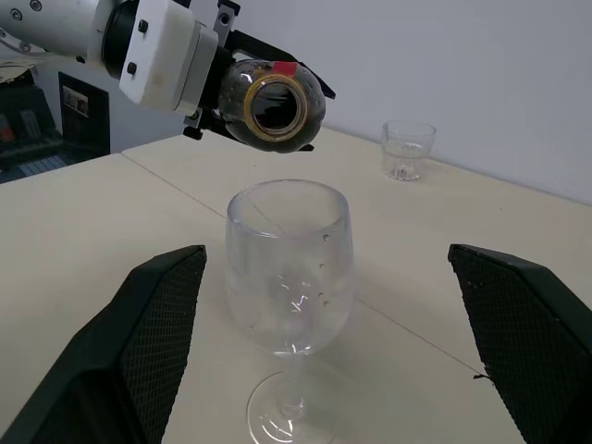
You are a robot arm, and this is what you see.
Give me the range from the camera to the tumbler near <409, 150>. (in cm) 57.5 centimeters
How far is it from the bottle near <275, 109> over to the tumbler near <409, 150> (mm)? 437 millimeters
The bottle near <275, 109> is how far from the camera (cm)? 18.7 centimeters
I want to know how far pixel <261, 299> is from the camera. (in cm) 17.1 centimeters
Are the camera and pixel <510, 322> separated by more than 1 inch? yes
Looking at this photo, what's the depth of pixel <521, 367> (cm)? 7.3 centimeters
